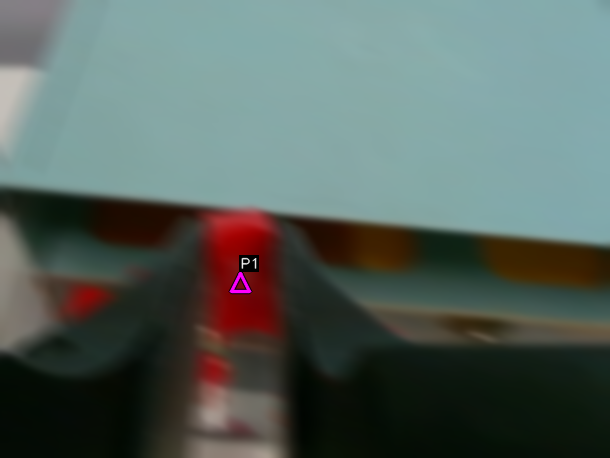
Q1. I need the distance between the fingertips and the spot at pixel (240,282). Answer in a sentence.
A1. Right now, the spot at pixel (240,282) is 1.2 cm from the gripper tips.

